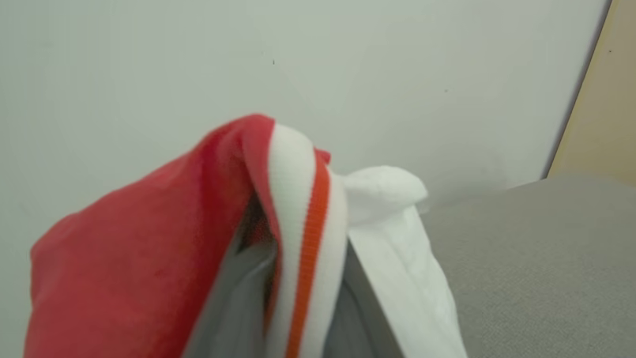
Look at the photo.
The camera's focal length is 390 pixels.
[INFO] the spot at pixel (549, 117) depth estimate (meters): 1.55
[INFO] the spot at pixel (529, 105) depth estimate (meters): 1.40
[INFO] the spot at pixel (602, 152) depth estimate (meters): 1.51
[INFO] the spot at pixel (521, 28) depth estimate (meters): 1.17
[INFO] the spot at pixel (602, 167) depth estimate (meters): 1.51
